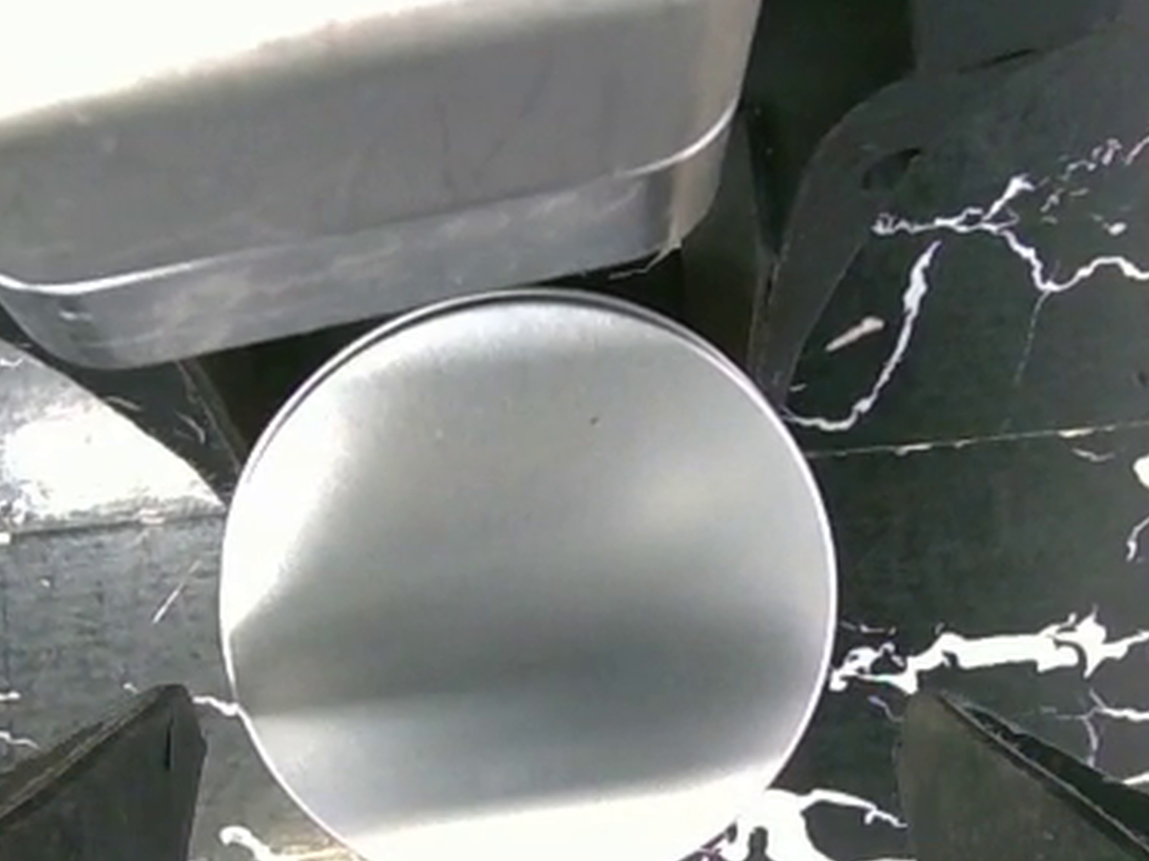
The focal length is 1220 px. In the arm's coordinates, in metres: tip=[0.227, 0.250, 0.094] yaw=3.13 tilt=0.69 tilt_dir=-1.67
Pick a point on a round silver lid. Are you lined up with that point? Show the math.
Round silver lid: pixel (531, 583)
Spot straight below the gripper: (540, 686)
Error right in the image ≈ -0.001 m
Error up in the image ≈ 0.014 m
Image right, in the arm's axes = (cos(yaw), sin(yaw)) = (cos(3.13), sin(3.13)) = (-1.000, 0.012)
Image up, in the arm's axes = (-sin(yaw), cos(yaw)) = (-0.012, -1.000)
Move = error right · image right + error up · image up = -0.001 · (-1.000, 0.012) + 0.014 · (-0.012, -1.000) = (0.001, -0.014) m
Target = tip + move = (0.227, 0.250) + (0.001, -0.014) = (0.228, 0.236) m
Length of the move = √(0.001² + (-0.014)²) = 0.014 m
Lined up (within 0.02 m)? 0.014 < 0.02, so yes
